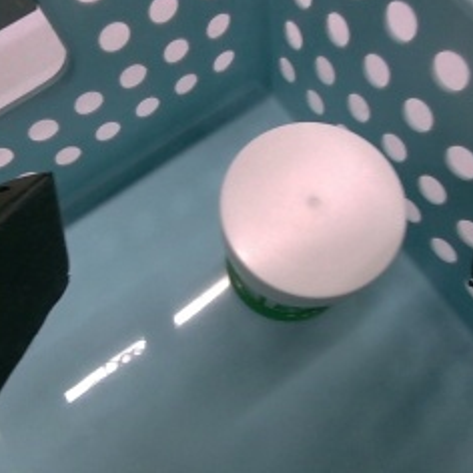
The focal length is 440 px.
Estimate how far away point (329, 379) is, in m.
0.135
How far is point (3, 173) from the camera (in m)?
0.128
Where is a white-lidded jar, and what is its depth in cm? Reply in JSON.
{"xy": [311, 213], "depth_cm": 9.3}
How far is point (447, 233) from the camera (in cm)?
11.8
